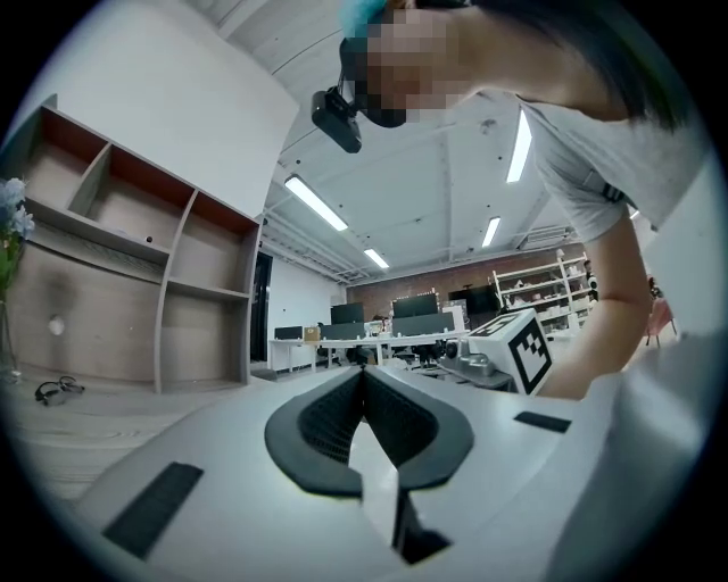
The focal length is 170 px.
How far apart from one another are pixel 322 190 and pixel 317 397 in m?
2.809

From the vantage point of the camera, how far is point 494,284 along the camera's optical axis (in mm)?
4014

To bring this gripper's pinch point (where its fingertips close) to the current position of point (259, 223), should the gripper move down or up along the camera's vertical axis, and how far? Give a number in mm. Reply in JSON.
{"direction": "up", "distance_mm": 302}

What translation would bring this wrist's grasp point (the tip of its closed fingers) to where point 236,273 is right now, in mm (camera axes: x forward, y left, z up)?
(454, 492, 114)

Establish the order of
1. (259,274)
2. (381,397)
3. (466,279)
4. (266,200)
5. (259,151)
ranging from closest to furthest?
(381,397), (259,151), (266,200), (259,274), (466,279)

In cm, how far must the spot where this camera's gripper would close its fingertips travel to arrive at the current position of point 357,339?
255.1

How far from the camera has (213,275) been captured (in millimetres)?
490

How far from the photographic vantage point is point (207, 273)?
1.549 ft

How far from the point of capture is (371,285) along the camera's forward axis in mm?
5110

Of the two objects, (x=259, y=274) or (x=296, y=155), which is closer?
(x=296, y=155)

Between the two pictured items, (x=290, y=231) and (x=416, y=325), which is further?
(x=290, y=231)

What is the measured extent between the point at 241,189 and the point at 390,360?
2.625m

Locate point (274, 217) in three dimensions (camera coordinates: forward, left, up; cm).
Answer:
(255.0, 147.3, 119.8)

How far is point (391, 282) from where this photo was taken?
5045 millimetres

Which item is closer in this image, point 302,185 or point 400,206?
point 302,185

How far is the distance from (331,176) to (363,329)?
2.269 metres

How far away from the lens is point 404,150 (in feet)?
5.815

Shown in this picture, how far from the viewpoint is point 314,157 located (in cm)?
177.8

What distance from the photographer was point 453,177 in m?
2.006

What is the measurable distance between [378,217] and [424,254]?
2035 mm

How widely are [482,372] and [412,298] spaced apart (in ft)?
7.784

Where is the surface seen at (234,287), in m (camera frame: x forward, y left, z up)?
(0.547, 0.474, 0.009)

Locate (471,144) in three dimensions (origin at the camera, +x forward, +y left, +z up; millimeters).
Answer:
(1580, -1382, 1851)

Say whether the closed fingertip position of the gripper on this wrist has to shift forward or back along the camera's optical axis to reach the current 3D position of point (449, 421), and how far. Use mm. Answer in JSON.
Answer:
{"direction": "back", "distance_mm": 61}

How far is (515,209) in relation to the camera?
2708mm

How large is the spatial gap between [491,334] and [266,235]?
4.009 metres

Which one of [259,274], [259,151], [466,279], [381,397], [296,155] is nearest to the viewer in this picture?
[381,397]
